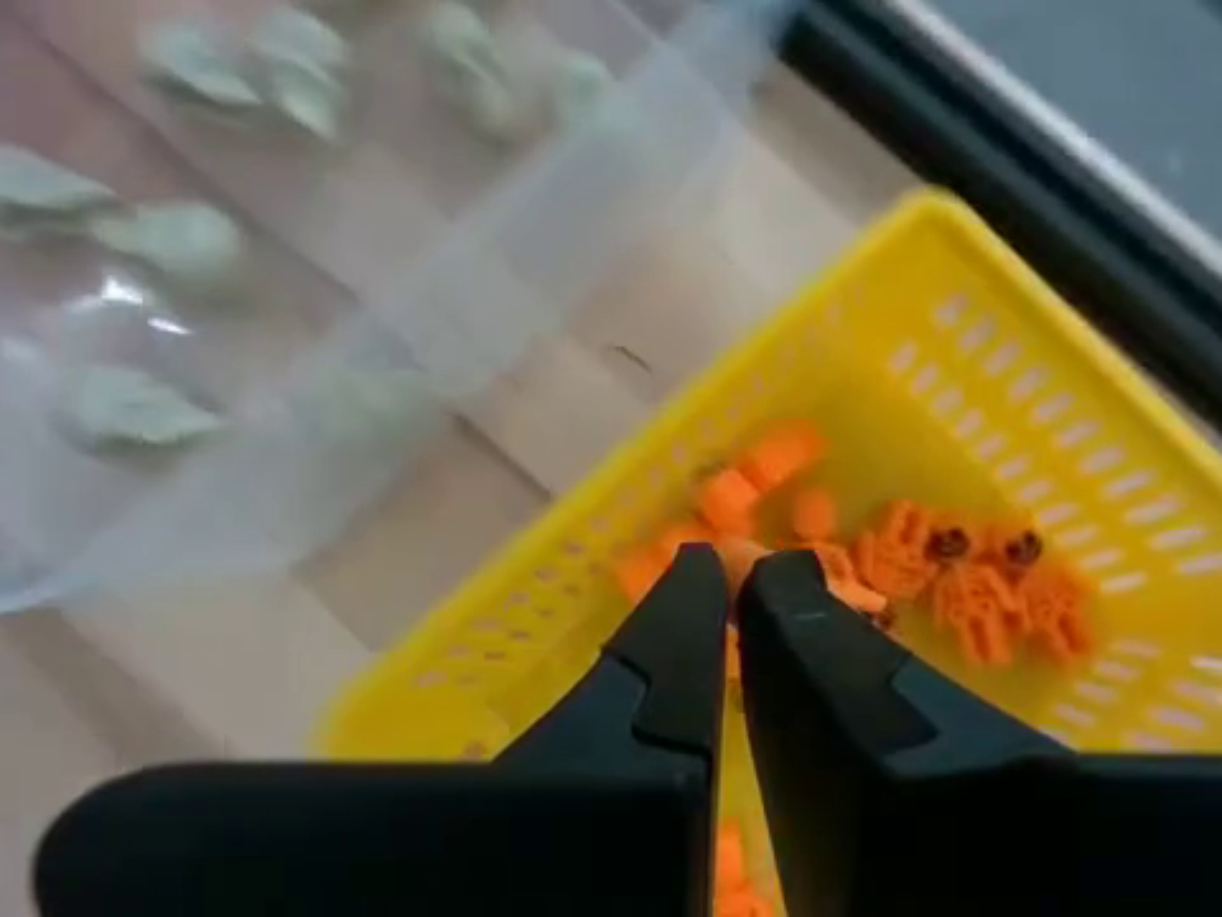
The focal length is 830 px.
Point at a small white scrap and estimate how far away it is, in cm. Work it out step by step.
Pixel: (126, 408)
Edges: (141, 373), (141, 444)
Apparent size = 444 - 373 = 71 px
Actual size ≈ 1.7 cm
Distance from the camera = focal length · actual size / apparent size = 830 · 1.7 / 71 = 19.9 cm
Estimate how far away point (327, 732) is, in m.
0.136
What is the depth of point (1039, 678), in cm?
18.9
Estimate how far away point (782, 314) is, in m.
0.151
